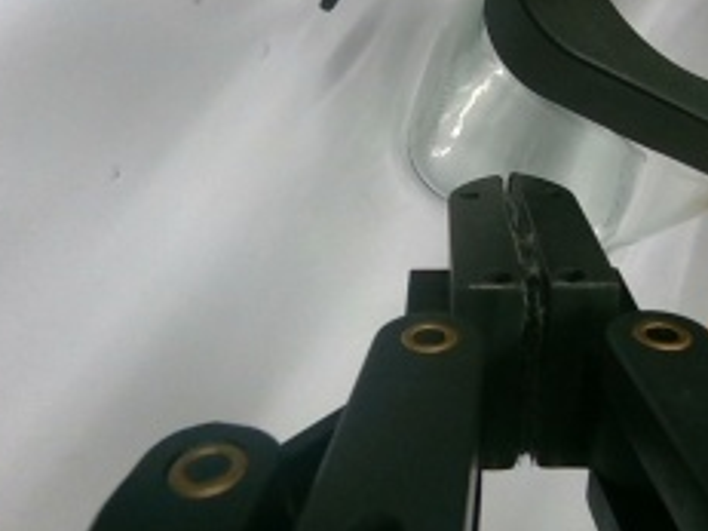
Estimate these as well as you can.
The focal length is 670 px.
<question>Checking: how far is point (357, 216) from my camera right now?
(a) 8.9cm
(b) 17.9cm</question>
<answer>(b)</answer>
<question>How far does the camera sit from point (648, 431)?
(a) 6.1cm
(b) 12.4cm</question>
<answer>(a)</answer>
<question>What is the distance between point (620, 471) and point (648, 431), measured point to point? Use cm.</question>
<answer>1.6cm</answer>
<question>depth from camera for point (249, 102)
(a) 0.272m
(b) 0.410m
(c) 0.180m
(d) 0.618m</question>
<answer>(c)</answer>
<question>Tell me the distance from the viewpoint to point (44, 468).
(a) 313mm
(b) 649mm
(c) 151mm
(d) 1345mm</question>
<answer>(c)</answer>
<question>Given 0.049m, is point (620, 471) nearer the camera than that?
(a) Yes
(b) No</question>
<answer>(b)</answer>
